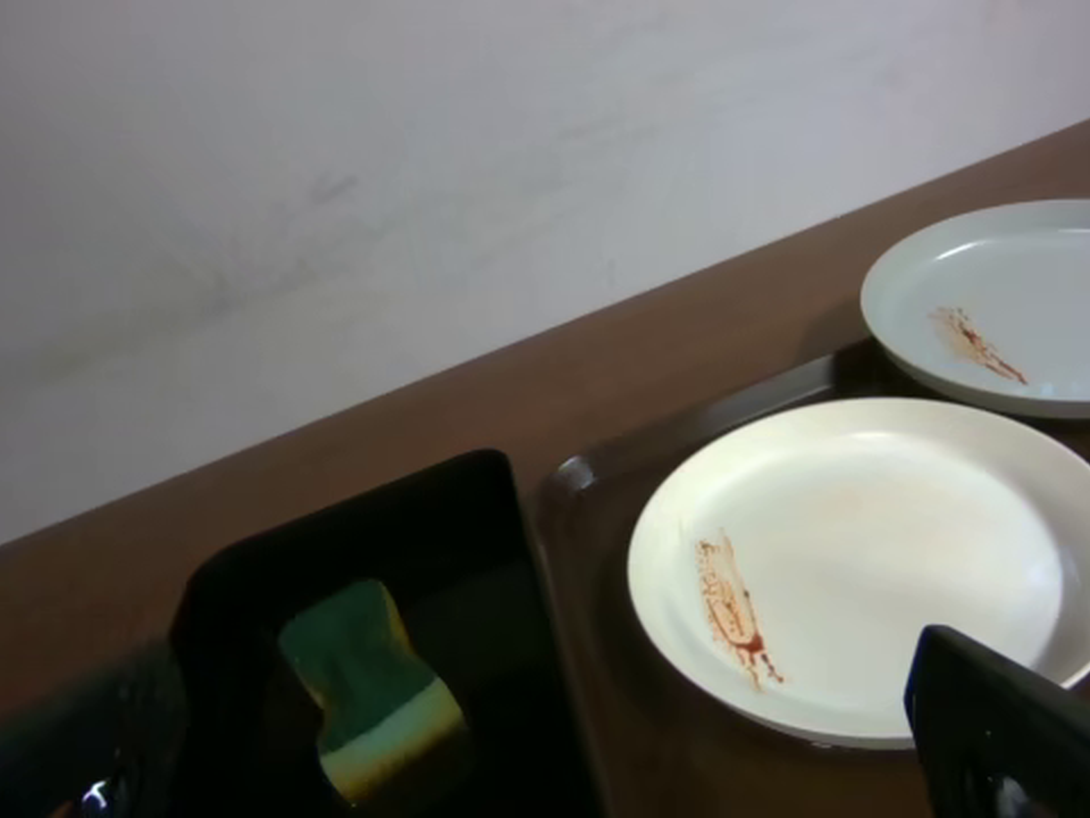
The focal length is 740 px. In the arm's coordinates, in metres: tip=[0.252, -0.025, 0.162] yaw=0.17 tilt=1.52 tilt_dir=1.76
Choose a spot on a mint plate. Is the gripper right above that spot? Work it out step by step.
Mint plate: pixel (1072, 307)
Spot straight below the gripper: below the picture
Offset right in the picture: about 0.246 m
Offset up in the picture: about 0.305 m
Picture right, in the arm's axes = (cos(yaw), sin(yaw)) = (cos(0.17), sin(0.17)) = (0.986, 0.169)
Picture up, in the arm's axes = (-sin(yaw), cos(yaw)) = (-0.169, 0.986)
Move = offset right * picture right + offset up * picture up = 0.246 * (0.986, 0.169) + 0.305 * (-0.169, 0.986) = (0.191, 0.342) m
New position = tip + move = (0.252, -0.025) + (0.191, 0.342) = (0.443, 0.317) m
Distance to move = sqrt(0.191^2 + 0.342^2) = 0.392 m
Lined up (within 0.02 m)? 0.392 >= 0.02, so no
